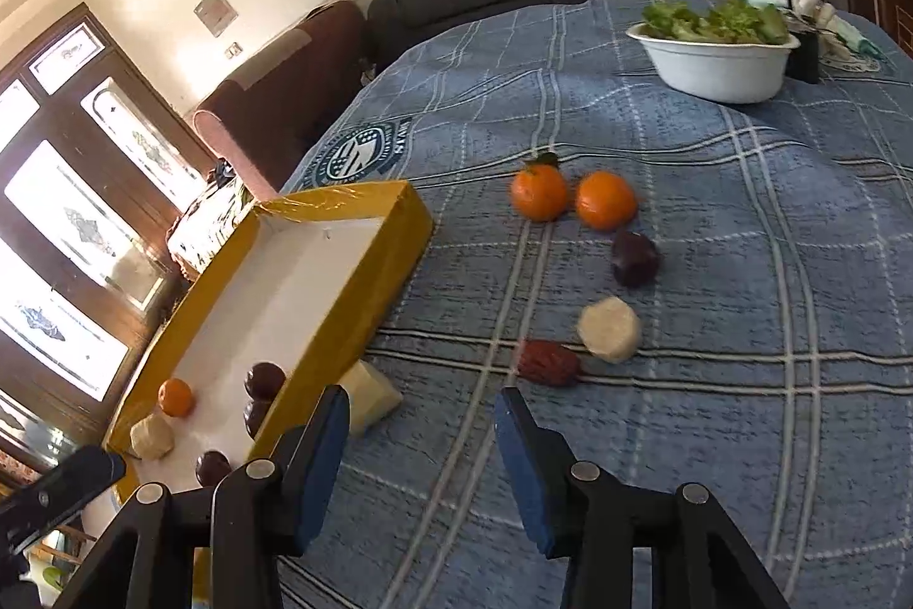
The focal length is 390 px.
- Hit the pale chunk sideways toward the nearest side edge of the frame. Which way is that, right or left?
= right
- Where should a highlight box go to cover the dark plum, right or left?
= right
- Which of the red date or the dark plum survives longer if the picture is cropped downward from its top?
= the red date
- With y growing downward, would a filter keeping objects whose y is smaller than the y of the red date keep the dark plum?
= yes
